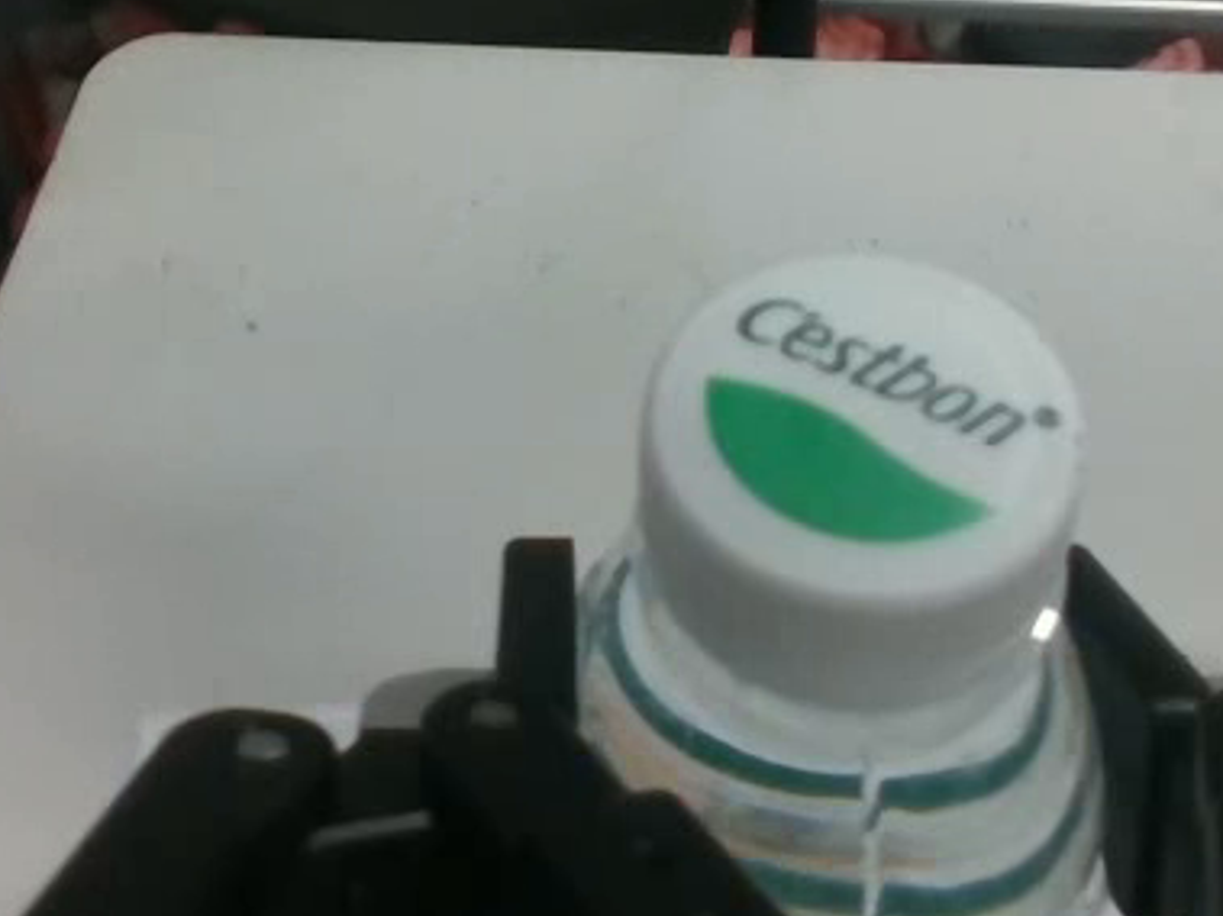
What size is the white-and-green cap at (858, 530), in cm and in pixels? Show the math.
Actual span ~ 3.7 cm
Edge pixels: (851, 704), (871, 259)
Span in pixels = sqrt((871 - 851)**2 + (704 - 259)**2) = 445 px
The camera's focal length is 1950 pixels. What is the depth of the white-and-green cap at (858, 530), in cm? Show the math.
Depth = focal length * actual span / span in pixels = 1950 * 3.7 / 445 = 16.2 cm
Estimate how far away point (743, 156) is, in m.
0.664
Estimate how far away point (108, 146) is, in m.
0.692
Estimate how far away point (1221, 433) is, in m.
0.573
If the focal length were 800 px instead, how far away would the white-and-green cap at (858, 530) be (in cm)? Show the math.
Depth = focal length * actual span / span in pixels = 800 * 3.7 / 445 = 6.7 cm
